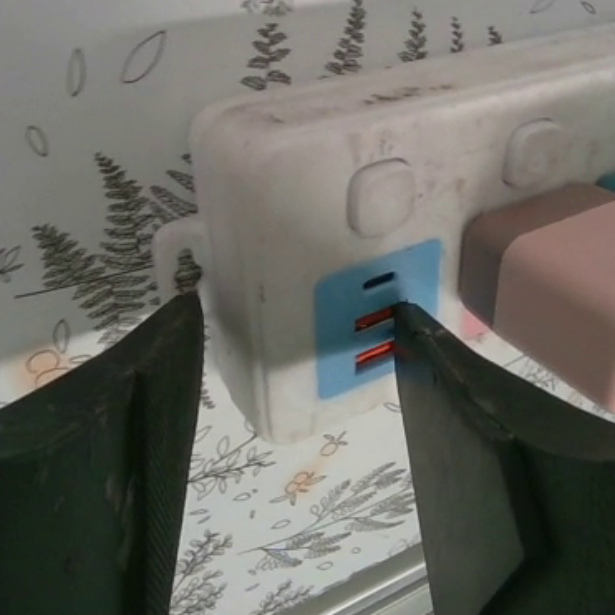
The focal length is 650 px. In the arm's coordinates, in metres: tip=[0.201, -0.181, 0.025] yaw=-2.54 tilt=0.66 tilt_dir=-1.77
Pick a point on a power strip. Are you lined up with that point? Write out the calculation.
Power strip: pixel (332, 179)
Where the gripper would land if it went straight down: (295, 311)
Gap right in the picture ≈ 0.002 m
Gap up in the picture ≈ 0.035 m
Picture right, in the arm's axes = (cos(yaw), sin(yaw)) = (cos(-2.54), sin(-2.54)) = (-0.824, -0.566)
Picture up, in the arm's axes = (-sin(yaw), cos(yaw)) = (0.566, -0.824)
Move = gap right × picture right + gap up × picture up = 0.002 × (-0.824, -0.566) + 0.035 × (0.566, -0.824) = (0.018, -0.030) m
Target = tip + move = (0.201, -0.181) + (0.018, -0.030) = (0.219, -0.211) m
Length of the move = √(0.018² + (-0.030)²) = 0.035 m
Lined up (within 0.02 m)? 0.035 ≥ 0.02, so no
